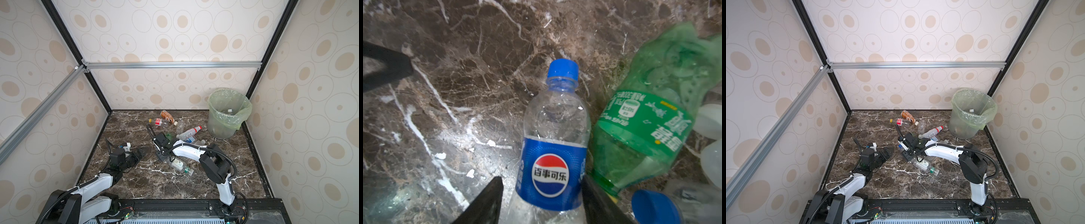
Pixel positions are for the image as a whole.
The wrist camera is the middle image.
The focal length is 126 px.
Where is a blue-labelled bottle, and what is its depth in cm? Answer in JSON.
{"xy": [554, 136], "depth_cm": 9.5}
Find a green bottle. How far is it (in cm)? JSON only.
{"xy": [644, 120], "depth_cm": 9.0}
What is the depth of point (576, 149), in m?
0.093
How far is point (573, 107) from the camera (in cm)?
10.1
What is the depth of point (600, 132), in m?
0.112
